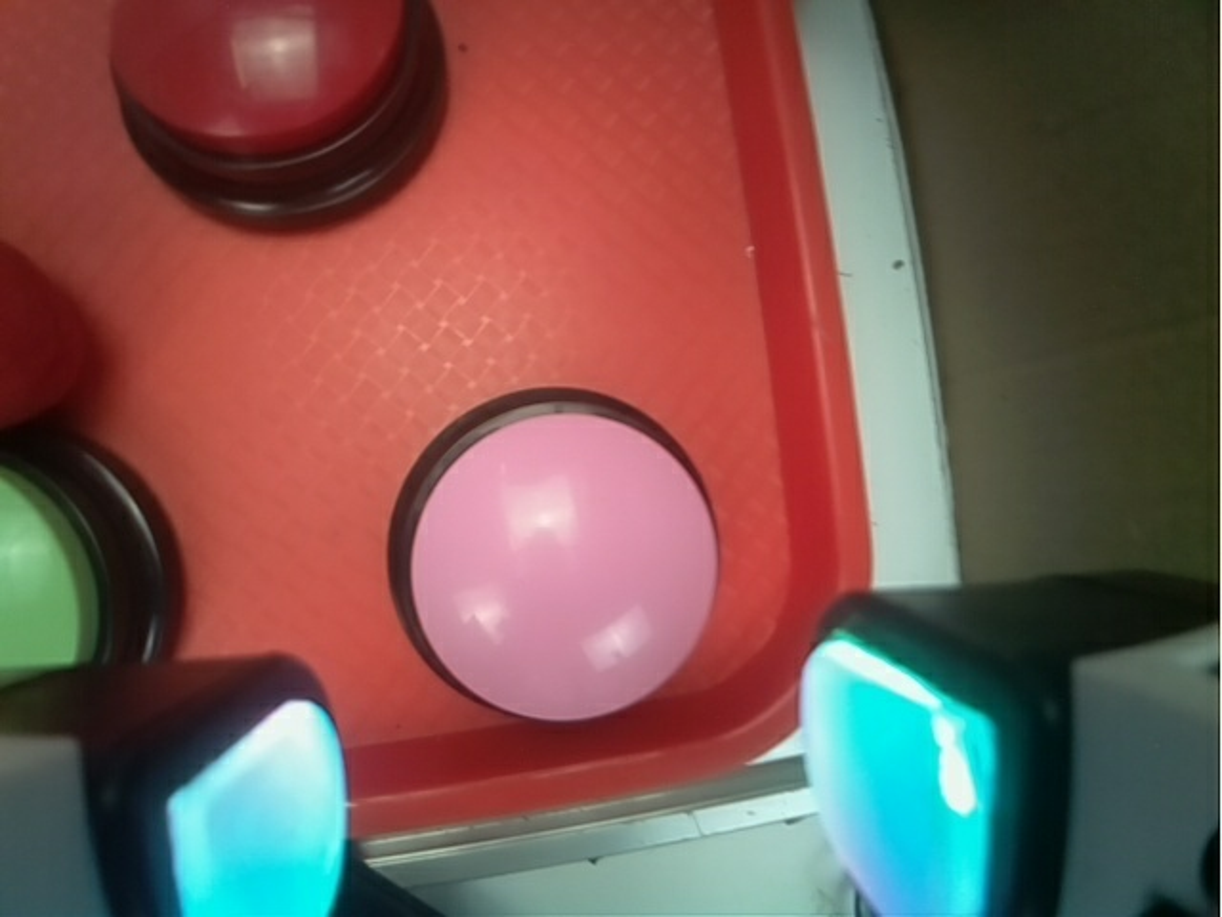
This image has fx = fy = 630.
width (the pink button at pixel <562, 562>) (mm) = 70
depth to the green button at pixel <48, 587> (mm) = 130
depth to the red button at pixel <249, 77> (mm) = 134
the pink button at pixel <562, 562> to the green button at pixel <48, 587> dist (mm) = 114
